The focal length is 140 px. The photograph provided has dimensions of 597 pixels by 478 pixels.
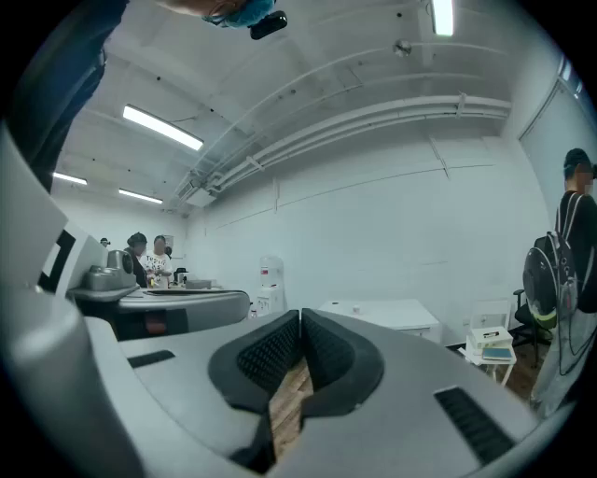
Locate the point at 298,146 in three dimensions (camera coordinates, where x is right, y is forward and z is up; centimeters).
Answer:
(-3.7, 167.3, 123.7)

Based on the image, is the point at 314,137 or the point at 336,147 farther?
the point at 336,147

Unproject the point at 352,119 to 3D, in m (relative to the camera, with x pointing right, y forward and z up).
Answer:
(0.600, 1.306, 1.397)

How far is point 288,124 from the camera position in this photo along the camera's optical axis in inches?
83.98

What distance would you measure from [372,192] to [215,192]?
3.366 meters

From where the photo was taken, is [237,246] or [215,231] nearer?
[237,246]

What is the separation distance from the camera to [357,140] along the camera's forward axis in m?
1.712

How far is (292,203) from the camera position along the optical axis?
2.134 metres

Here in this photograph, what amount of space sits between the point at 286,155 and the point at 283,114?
2.979 ft

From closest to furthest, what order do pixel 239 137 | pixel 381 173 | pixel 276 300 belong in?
pixel 381 173, pixel 276 300, pixel 239 137

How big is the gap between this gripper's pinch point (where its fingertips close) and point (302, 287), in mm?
1869

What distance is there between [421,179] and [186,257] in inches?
249.51

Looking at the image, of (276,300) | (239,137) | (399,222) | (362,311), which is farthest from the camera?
(239,137)

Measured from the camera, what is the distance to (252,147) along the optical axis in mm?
2522

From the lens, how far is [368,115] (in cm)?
120.6

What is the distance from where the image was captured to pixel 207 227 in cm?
348.5

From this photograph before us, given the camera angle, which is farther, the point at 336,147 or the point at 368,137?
the point at 336,147

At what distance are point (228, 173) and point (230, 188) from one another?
1047 millimetres

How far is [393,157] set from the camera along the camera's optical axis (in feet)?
4.766

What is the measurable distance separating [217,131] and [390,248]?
3.356 m

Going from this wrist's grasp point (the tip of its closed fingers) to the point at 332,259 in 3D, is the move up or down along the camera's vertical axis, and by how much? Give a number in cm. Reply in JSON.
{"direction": "down", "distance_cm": 19.1}

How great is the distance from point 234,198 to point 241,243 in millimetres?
1105

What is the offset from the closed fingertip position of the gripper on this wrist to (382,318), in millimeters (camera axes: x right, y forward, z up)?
(584, 728, -505)

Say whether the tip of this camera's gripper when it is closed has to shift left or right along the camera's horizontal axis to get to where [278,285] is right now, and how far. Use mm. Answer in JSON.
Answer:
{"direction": "left", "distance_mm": 323}

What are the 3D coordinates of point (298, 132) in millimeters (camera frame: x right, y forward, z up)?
(-22, 1489, 1317)

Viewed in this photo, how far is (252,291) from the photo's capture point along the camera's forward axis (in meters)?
2.344

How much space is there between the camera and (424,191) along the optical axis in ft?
4.072
